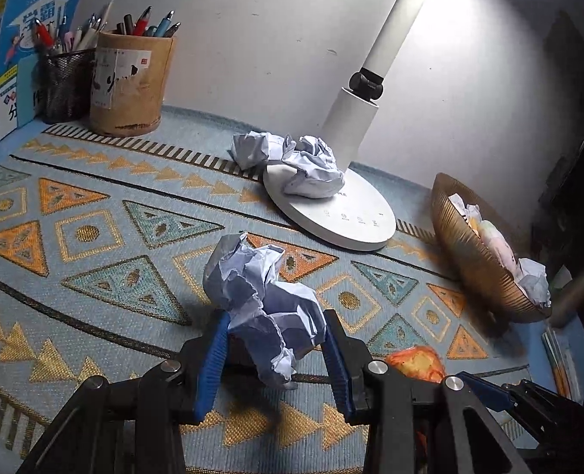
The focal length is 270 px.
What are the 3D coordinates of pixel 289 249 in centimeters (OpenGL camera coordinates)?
(-0.2, -1.0, -21.3)

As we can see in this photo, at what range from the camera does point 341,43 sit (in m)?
0.260

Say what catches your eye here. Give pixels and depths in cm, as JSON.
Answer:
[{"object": "featherlight crumpled paper ball", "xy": [262, 301], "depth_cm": 11.5}]

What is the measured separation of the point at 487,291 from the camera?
22.7 centimetres

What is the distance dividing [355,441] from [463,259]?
0.718 ft

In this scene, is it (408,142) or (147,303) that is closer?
(147,303)

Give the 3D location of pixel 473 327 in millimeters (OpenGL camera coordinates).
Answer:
(211, -100, -239)

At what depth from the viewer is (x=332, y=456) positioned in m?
0.106

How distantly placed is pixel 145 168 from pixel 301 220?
0.156 metres

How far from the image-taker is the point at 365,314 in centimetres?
19.3

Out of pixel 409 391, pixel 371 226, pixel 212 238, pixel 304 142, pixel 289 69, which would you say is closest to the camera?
pixel 409 391

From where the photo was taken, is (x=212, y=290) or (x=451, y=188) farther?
(x=451, y=188)

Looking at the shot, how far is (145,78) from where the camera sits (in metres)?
0.209

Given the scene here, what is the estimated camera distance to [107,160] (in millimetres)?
205

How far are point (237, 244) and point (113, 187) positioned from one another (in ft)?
0.488

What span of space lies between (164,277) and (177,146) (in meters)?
0.176

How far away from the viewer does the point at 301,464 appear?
9.9 cm

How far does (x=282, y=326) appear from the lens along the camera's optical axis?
0.353 feet
